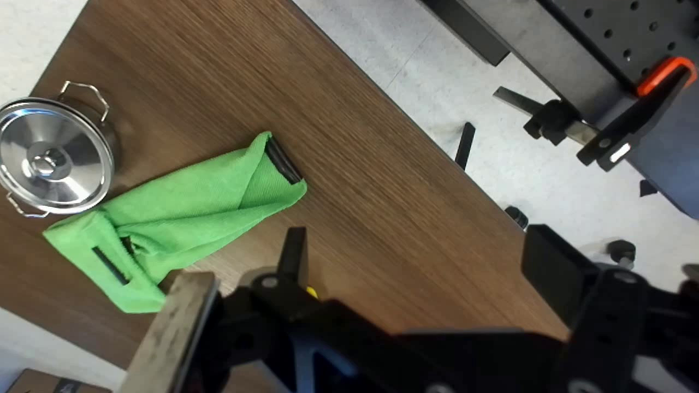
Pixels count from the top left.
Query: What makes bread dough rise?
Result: Yeast
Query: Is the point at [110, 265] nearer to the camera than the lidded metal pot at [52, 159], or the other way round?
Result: lidded metal pot
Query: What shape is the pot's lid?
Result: The pot's lid is round.
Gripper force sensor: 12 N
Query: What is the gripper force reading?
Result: The gripper force reading is 12 N.
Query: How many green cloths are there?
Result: There is one green cloth.
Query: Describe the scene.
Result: A brown wood-grain surface holds a shiny item and a bright green cloth. Dark gripper parts show along the bottom edge, and grey and black equipment stands over a pale floor at the upper right.
